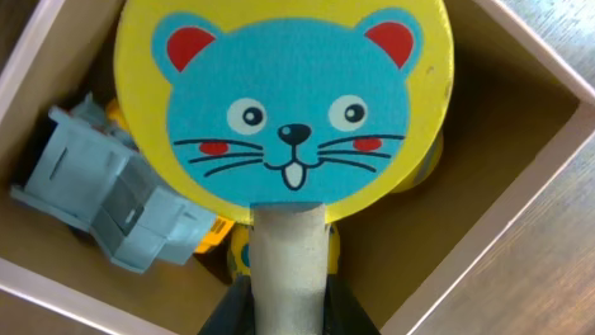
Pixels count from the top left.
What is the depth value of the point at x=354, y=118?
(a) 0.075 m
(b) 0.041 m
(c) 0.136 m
a
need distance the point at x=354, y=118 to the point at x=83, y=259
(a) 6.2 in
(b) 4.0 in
a
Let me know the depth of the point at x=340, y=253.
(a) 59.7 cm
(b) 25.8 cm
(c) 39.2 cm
b
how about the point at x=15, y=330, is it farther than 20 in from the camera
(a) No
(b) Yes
a
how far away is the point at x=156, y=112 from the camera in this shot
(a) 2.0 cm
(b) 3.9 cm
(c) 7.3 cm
c
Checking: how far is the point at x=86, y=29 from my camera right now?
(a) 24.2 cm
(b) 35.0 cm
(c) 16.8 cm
c
